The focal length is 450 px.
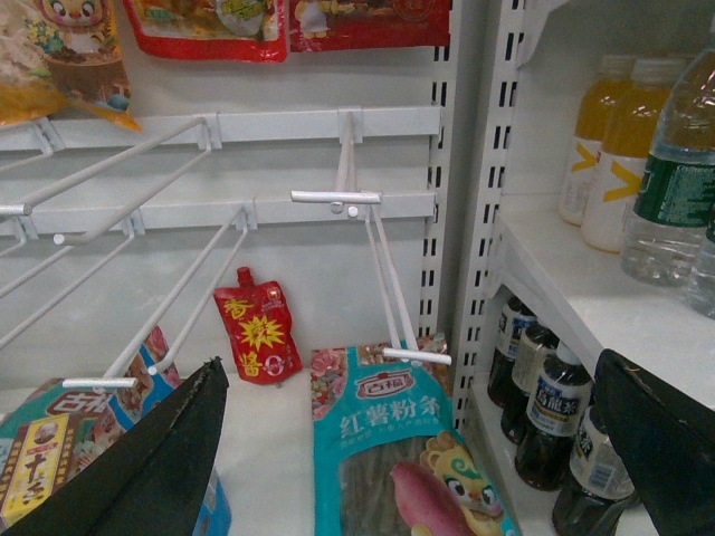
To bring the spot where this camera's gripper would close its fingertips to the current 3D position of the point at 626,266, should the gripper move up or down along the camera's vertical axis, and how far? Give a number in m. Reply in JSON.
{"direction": "up", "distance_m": 0.038}

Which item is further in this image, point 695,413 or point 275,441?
point 275,441

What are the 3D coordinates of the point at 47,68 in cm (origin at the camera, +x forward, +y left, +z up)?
(40.8, 29.2, 19.7)

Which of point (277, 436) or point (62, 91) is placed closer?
point (62, 91)

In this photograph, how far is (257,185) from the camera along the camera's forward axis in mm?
536

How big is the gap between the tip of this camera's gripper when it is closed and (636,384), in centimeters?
4.6

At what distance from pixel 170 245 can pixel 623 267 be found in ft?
1.707

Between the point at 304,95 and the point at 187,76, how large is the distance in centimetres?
12.3

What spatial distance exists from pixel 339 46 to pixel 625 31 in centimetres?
31.5

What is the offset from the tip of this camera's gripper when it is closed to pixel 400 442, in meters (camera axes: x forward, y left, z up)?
(0.405, -0.029, -0.158)

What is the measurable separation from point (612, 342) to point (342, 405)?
345 millimetres

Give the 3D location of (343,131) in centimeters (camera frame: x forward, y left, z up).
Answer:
(49.0, 2.6, 16.6)

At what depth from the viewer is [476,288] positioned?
0.642 meters

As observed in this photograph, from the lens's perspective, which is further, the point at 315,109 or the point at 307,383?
the point at 307,383

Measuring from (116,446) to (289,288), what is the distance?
0.555m

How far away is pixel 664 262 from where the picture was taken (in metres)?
0.406

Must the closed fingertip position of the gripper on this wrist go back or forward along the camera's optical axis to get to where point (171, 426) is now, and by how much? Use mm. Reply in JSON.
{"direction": "back", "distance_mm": 24}

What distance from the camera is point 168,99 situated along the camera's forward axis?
47.7 cm

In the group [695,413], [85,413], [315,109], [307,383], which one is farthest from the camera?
[307,383]

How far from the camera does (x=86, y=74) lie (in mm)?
410

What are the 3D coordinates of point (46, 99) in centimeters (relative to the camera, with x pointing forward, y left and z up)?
(43.5, 31.3, 17.9)

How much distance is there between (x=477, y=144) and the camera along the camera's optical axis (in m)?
0.561

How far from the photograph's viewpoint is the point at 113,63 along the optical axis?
1.350ft

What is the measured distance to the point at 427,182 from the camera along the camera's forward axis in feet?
1.851

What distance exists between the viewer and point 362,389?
0.601 meters

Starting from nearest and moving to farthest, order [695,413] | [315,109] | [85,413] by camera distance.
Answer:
[695,413] → [85,413] → [315,109]

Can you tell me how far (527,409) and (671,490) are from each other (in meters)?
0.512
